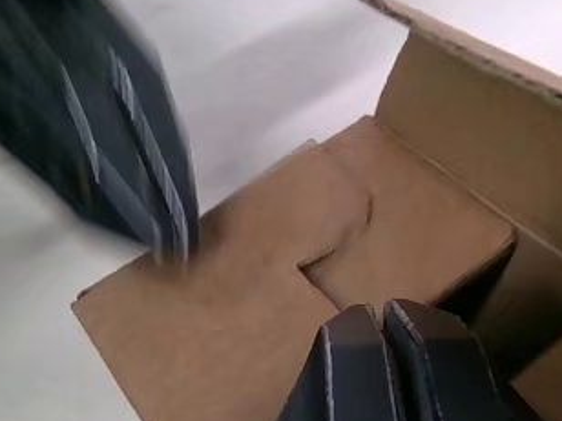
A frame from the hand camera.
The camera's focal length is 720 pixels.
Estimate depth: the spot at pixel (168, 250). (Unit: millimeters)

125 mm

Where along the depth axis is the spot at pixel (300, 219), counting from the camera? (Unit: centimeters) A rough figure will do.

13 cm

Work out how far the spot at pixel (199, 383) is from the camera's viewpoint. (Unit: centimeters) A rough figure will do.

11 cm

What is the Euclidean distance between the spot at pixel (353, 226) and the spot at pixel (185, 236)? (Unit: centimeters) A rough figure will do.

3 cm

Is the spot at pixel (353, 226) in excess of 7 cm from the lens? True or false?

true

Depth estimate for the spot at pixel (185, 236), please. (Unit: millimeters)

124 mm

